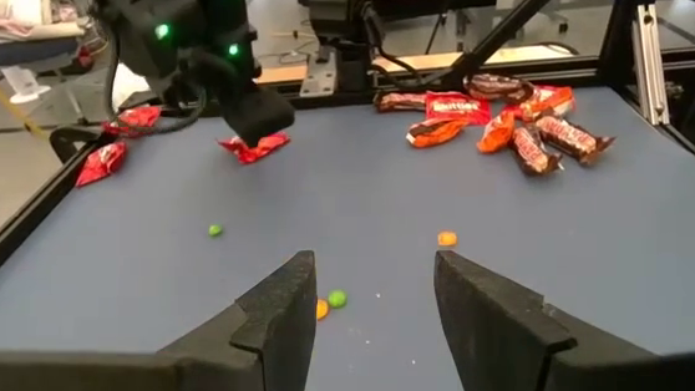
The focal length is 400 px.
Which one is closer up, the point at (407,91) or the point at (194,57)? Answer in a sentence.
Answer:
In the comparison between the point at (407,91) and the point at (194,57), the closer to the camera is the point at (194,57).
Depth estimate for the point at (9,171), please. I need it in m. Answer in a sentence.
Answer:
From the lens, the point at (9,171) is about 2.335 metres away.
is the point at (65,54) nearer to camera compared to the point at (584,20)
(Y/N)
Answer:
Y
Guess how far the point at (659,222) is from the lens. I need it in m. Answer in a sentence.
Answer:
The depth at the point at (659,222) is 0.363 metres.
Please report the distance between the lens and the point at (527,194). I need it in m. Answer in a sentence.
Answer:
Measured from the camera, the point at (527,194) is 0.410 metres away.
